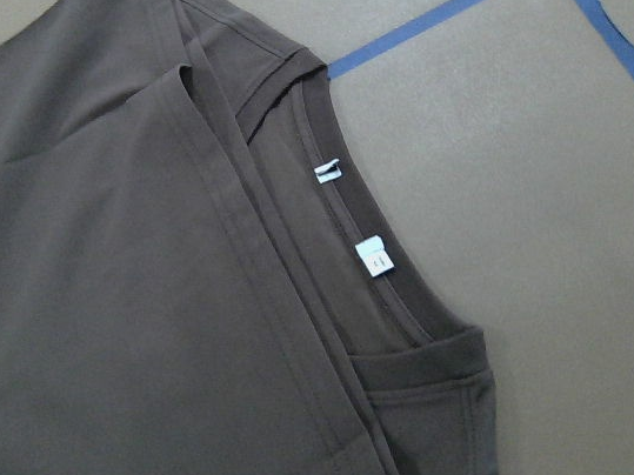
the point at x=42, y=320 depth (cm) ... 31.6
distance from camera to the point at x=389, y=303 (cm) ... 26.3
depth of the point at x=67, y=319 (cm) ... 31.2
